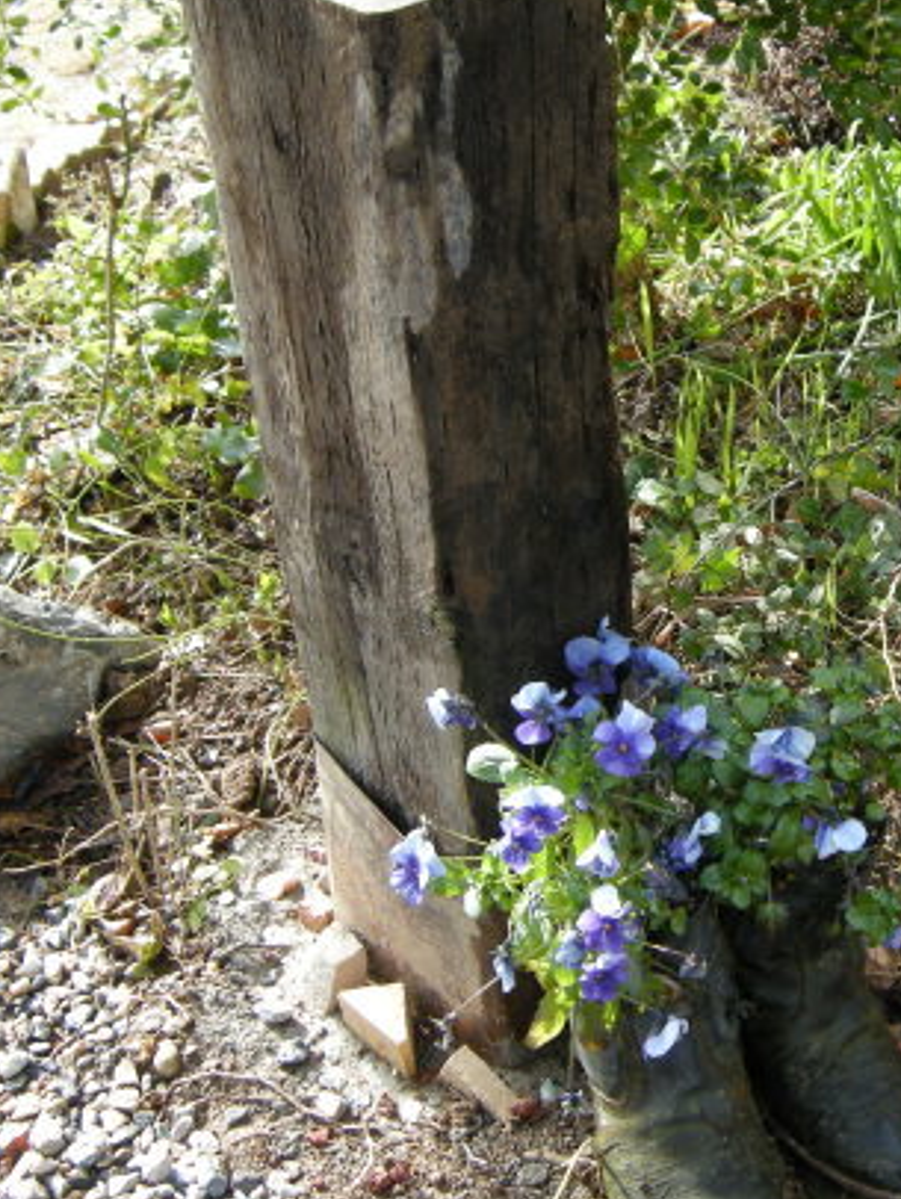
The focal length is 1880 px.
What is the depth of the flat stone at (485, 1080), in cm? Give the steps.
Edges: (447, 1057), (518, 1118)
True size ≈ 12.3 cm
Size in the image = √((518 - 447)² + (1118 - 1057)²) = 94 px
Distance from the camera = focal length × true size / size in the image = 1880 × 12.3 / 94 = 246.0 cm
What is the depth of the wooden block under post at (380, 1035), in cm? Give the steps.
Edges: (400, 984), (401, 1079)
True size ≈ 12.8 cm
Size in the image = √((401 - 400)² + (1079 - 984)²) = 95 px
Distance from the camera = focal length × true size / size in the image = 1880 × 12.8 / 95 = 253.3 cm
